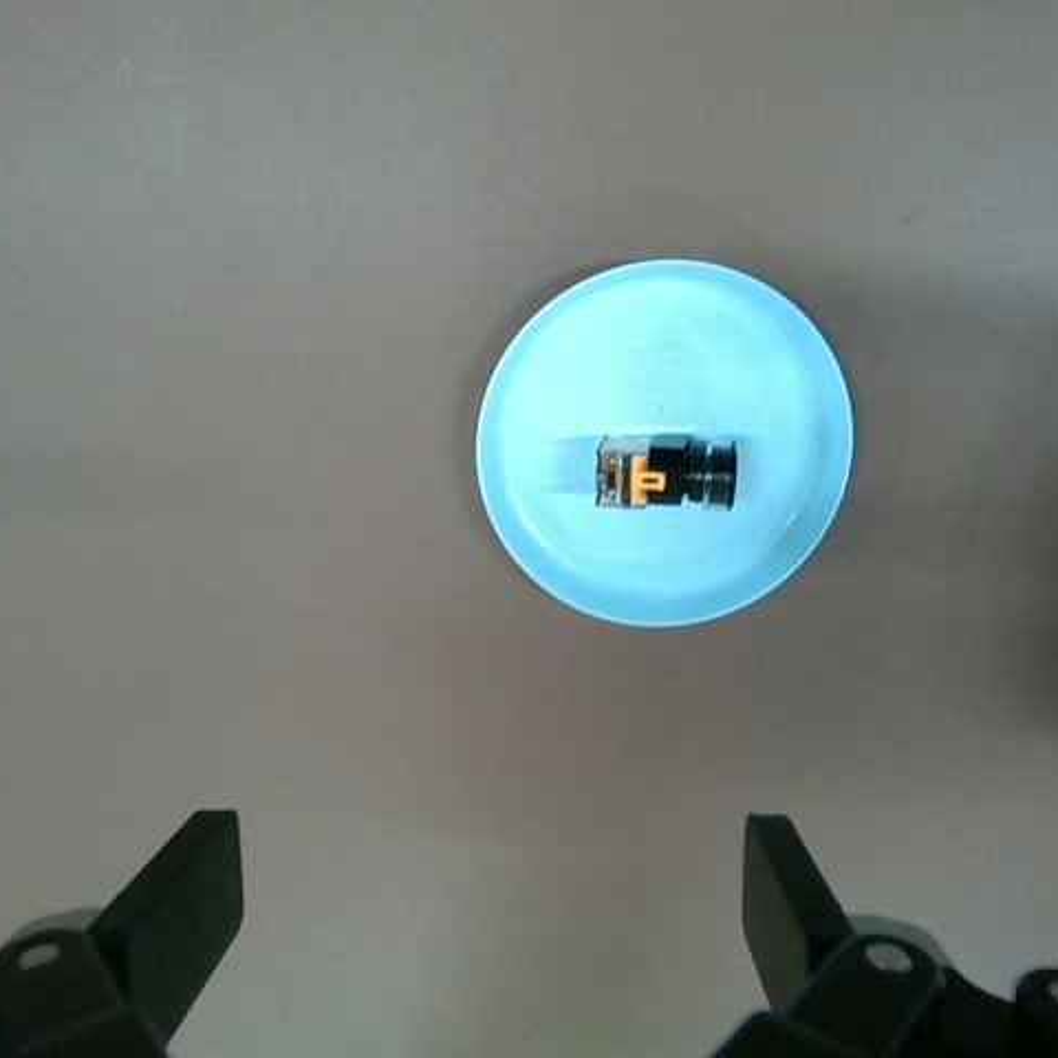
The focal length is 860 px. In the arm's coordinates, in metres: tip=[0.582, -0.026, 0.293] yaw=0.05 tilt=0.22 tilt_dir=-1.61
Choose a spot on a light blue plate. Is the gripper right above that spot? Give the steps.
Light blue plate: at (660, 347)
Spot straight below the gripper: (536, 488)
Offset right in the image ≈ 0.063 m
Offset up in the image ≈ 0.071 m
Image right, in the arm's axes = (cos(yaw), sin(yaw)) = (cos(0.05), sin(0.05)) = (0.999, 0.050)
Image up, in the arm's axes = (-sin(yaw), cos(yaw)) = (-0.050, 0.999)
Move = offset right * image right + offset up * image up = 0.063 * (0.999, 0.050) + 0.071 * (-0.050, 0.999) = (0.059, 0.074) m
New position = tip + move = (0.582, -0.026) + (0.059, 0.074) = (0.641, 0.048) m
Distance to move = sqrt(0.059^2 + 0.074^2) = 0.095 m
Lined up (within 0.02 m)? 0.095 >= 0.02, so no
